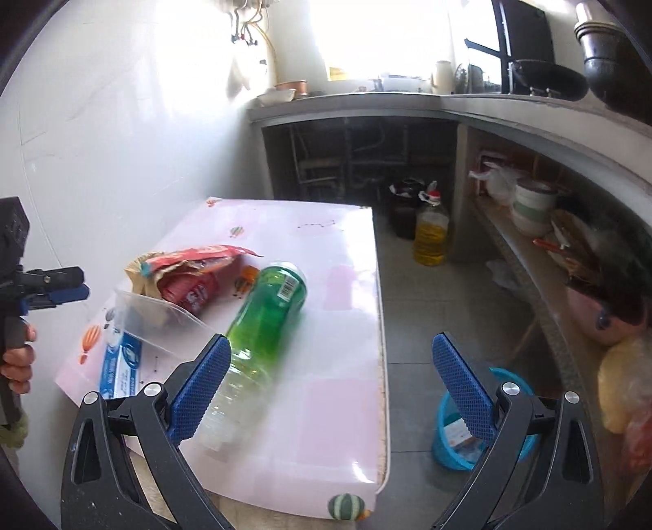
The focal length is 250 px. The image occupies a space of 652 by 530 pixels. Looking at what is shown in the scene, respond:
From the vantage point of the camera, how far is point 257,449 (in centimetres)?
18.5

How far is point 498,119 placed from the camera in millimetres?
433

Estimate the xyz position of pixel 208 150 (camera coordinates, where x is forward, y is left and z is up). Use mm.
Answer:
(804, 482, 456)

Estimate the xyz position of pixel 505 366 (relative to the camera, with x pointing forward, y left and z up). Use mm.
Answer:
(598, -536, -303)

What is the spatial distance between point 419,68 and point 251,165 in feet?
4.324

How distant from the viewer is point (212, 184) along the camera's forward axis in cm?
85.7

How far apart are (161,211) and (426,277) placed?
1.057m

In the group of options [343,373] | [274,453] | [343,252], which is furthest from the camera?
[343,252]

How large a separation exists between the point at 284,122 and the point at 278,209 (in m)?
0.748

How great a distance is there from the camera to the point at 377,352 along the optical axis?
271 millimetres

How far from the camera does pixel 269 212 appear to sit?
24.41 inches

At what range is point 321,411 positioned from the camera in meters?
0.218

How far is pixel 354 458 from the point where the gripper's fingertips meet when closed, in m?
0.141

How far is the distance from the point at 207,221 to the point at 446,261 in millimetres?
1043

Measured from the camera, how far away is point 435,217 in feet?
3.380

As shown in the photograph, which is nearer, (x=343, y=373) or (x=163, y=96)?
(x=343, y=373)

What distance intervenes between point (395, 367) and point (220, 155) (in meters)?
1.032

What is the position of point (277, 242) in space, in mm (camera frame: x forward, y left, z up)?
(495, 112, 53)

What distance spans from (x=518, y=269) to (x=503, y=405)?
2.165 ft

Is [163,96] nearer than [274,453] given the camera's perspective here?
No

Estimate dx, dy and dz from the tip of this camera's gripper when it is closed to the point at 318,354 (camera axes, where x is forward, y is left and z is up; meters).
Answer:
(0.146, 0.018, -0.062)

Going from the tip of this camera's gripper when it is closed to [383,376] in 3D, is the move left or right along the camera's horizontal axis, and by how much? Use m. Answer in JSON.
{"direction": "right", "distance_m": 0.053}

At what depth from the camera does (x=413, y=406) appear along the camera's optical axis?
0.616m

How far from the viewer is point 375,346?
0.277 meters

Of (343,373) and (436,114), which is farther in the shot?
(436,114)

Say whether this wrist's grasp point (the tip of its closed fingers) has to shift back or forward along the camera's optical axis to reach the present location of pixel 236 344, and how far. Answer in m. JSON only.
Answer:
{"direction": "forward", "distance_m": 0.085}

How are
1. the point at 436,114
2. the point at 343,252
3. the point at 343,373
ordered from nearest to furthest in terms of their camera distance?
1. the point at 343,373
2. the point at 343,252
3. the point at 436,114
